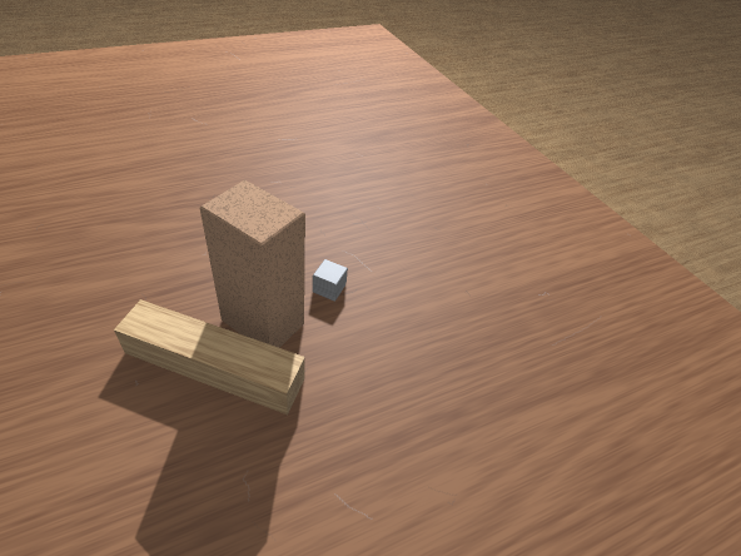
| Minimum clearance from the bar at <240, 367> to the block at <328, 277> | 6 cm |
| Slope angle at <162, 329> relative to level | 0 deg |
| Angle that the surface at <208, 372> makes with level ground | 90 deg |
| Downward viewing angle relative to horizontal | 47 deg |
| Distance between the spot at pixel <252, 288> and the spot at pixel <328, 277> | 7 cm |
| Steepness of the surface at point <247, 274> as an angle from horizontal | 90 deg |
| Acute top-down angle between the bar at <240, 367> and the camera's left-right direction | 17 deg |
